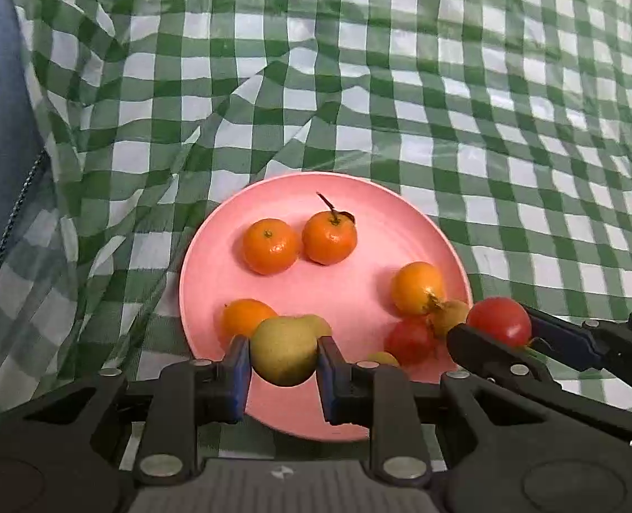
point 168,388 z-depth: 8.4 cm
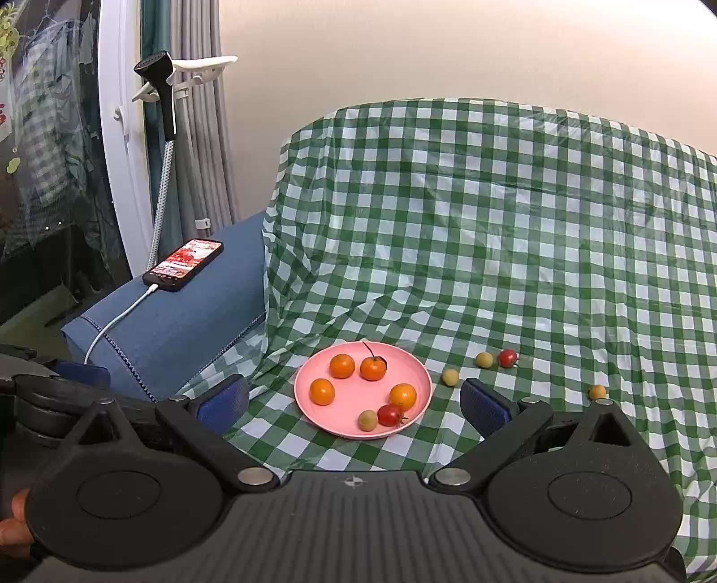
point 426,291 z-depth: 71.5 cm
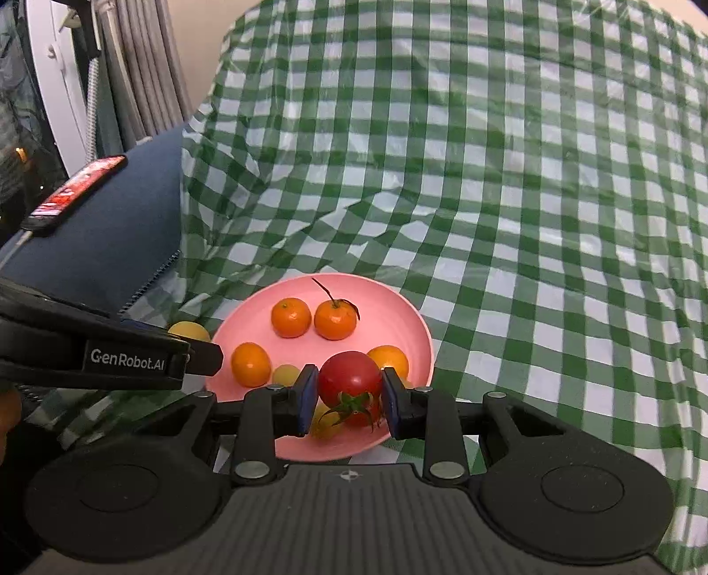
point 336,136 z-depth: 49.2 cm
